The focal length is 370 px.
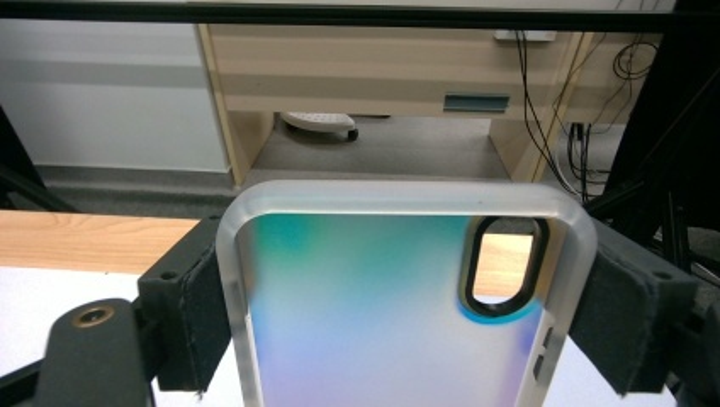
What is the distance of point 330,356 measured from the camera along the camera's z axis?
3.23 inches

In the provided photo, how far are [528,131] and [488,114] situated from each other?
15.1cm

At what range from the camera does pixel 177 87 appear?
4.196ft

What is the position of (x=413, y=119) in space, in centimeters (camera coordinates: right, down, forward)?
(30.7, -47.1, 208.2)

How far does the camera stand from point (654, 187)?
991 millimetres

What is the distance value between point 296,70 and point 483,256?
1.081 m

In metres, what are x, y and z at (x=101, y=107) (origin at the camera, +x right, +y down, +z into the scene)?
(-0.946, -0.350, 1.343)

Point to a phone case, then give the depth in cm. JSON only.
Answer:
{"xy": [399, 297], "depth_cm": 7.7}

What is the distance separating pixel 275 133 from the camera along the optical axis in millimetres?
1938

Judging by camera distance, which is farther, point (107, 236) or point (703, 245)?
point (703, 245)

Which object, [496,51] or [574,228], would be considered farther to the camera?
[496,51]

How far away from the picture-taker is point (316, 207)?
61 mm

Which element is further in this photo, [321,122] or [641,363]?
[321,122]

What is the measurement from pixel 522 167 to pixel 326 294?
1.574 meters

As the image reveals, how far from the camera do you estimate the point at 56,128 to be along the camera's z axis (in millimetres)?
1407

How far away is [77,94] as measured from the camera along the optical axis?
1.317 m

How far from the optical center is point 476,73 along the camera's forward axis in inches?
47.15
